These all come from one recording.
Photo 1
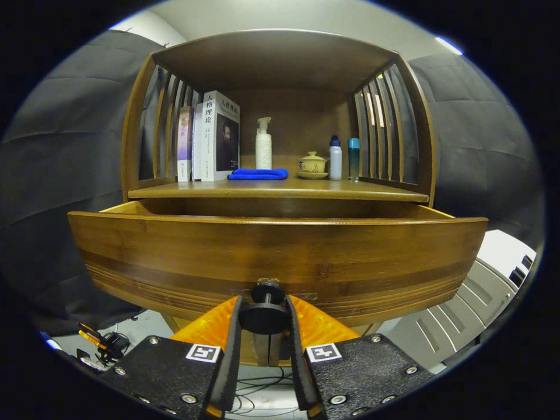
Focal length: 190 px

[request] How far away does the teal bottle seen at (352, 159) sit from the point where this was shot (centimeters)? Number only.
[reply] 50.7
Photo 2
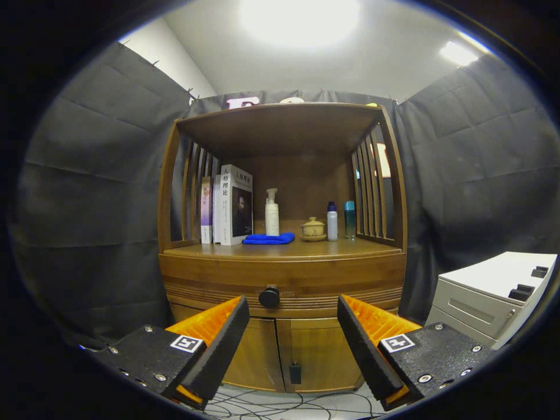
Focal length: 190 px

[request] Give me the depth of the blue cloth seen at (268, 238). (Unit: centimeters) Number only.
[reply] 55.4
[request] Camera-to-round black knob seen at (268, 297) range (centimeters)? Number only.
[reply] 29.2
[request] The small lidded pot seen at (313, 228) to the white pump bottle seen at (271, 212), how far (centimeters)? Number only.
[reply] 14.6
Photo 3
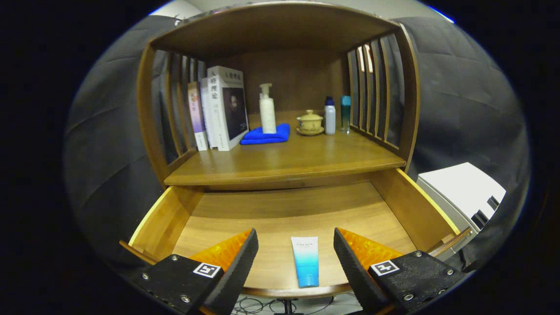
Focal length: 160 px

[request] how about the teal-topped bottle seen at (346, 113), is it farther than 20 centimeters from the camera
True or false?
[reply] true
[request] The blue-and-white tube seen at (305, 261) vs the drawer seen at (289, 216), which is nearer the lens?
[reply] blue-and-white tube
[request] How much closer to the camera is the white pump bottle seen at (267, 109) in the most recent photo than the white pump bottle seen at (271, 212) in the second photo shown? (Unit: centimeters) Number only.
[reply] 14.8
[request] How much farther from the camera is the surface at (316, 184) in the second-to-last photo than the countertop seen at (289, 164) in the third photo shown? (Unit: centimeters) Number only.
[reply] 40.7
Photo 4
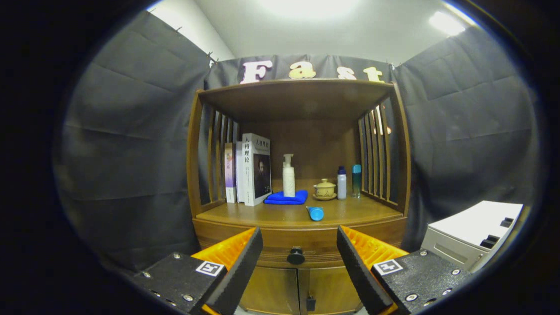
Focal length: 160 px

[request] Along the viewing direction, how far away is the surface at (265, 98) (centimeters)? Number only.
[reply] 45.7
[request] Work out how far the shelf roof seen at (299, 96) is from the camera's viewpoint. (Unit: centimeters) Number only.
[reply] 44.2
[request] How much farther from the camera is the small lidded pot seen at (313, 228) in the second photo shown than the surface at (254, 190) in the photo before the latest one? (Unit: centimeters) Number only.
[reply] 15.2
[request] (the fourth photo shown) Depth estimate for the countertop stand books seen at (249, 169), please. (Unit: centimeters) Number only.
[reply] 51.5
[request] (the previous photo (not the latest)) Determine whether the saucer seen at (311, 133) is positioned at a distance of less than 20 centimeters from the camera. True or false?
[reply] false
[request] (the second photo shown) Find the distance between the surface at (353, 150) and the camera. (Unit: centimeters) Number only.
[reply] 64.8
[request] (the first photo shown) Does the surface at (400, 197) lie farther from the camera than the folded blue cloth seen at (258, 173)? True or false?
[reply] false
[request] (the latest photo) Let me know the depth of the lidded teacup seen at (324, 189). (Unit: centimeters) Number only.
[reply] 54.1
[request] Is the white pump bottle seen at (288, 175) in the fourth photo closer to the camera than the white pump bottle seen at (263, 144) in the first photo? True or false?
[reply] false
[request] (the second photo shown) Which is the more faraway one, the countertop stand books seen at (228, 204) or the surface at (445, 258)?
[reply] surface at (445, 258)
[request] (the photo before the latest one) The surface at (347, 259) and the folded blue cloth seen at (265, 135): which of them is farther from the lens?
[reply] folded blue cloth seen at (265, 135)
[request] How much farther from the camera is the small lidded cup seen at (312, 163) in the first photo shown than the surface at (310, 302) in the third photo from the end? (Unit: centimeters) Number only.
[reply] 15.2
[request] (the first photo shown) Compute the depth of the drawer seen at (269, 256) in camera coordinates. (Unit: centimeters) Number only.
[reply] 13.1
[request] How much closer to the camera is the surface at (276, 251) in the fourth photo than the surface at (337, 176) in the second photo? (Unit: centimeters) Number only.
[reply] 39.1
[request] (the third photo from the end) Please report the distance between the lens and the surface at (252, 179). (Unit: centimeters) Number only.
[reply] 73.3
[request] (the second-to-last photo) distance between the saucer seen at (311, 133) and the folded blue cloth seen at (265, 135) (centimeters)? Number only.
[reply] 13.5
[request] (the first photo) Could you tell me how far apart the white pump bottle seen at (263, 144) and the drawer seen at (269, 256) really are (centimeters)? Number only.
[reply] 42.4
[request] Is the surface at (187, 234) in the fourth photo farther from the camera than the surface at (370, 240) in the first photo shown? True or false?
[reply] true
